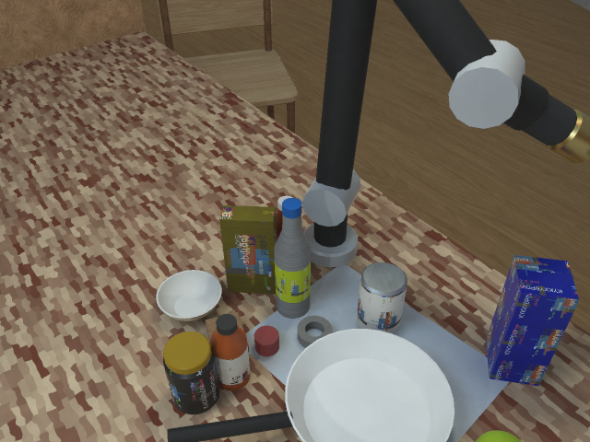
> Please compute the straight-line distance between the spot at pixel x=507, y=253 and the cylinder near x=266, y=341. Report lengths in cm.
133.0
> Depth reading at the box near x=530, y=319 in cm?
78.5
> The spot at pixel x=483, y=210 or the pan near x=352, y=395: which one is nearer the camera?
pan near x=352, y=395
> Estimate depth: the bottle near x=230, y=354. Report lengths in cm.
80.7
> What distance separates the spot at pixel x=507, y=253 from the camera in cm?
197.4
> Distance from camera: which is greater, the spot at pixel x=376, y=325 or the spot at pixel x=519, y=147?
spot at pixel x=519, y=147
> What is the distance between the camera and the cylinder near x=266, y=341 in cm?
90.0
